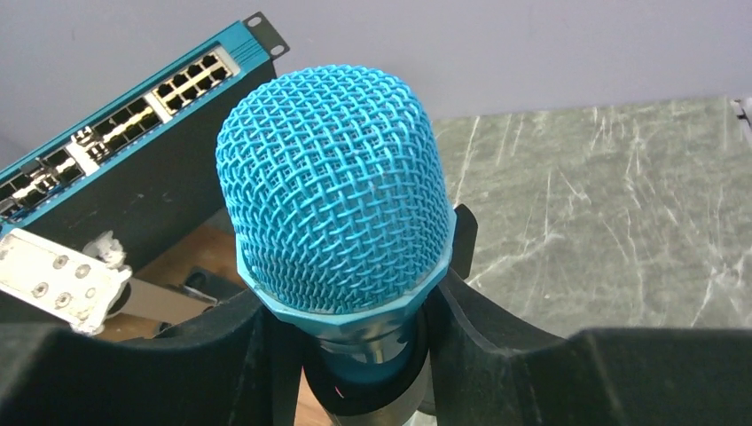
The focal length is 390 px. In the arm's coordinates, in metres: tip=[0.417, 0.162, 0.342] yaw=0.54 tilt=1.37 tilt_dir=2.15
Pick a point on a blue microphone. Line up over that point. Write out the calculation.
Blue microphone: at (343, 216)
Spot straight below the gripper: (368, 259)
Offset right in the picture ~ 0.013 m (measured in the arm's xy plane; from this camera angle, the point appears left of the landing spot)
Offset up in the picture ~ -0.019 m (measured in the arm's xy plane; from this camera angle, the point appears above the landing spot)
Picture right, in the arm's axes = (cos(yaw), sin(yaw)) = (cos(0.54), sin(0.54)) = (0.858, 0.514)
Picture up, in the arm's axes = (-sin(yaw), cos(yaw)) = (-0.514, 0.858)
Move = offset right * picture right + offset up * picture up = 0.013 * (0.858, 0.514) + (-0.019) * (-0.514, 0.858) = (0.021, -0.010) m
Target = tip + move = (0.417, 0.162) + (0.021, -0.010) = (0.438, 0.152) m
Length of the move = sqrt(0.021**2 + (-0.010)**2) = 0.023 m
Lined up before moving (within 0.02 m)? 0.023 >= 0.02, so no
